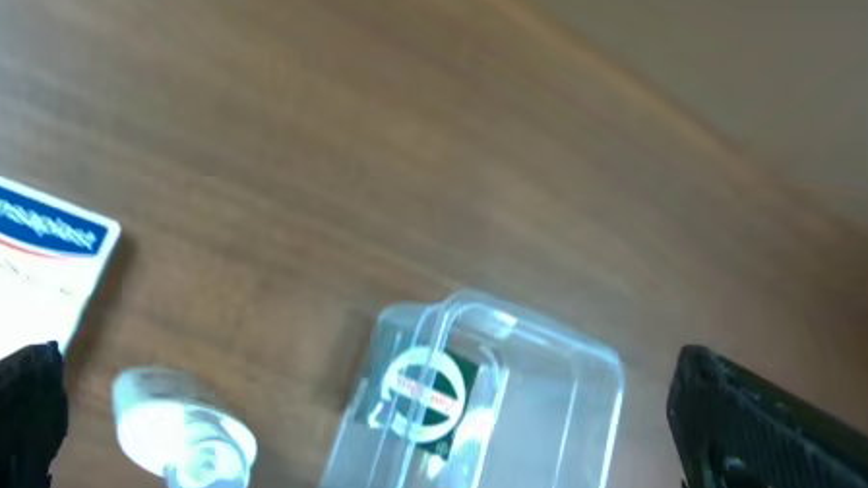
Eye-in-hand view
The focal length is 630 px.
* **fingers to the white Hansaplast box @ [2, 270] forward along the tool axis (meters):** 0.18
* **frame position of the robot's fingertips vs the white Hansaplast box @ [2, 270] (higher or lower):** lower
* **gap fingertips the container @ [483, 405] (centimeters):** 37
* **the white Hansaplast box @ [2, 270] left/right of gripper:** left
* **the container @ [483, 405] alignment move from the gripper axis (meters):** right by 0.08, then down by 0.27
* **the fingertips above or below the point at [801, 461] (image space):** above
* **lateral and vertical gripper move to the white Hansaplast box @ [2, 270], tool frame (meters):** left by 0.18, then down by 0.11
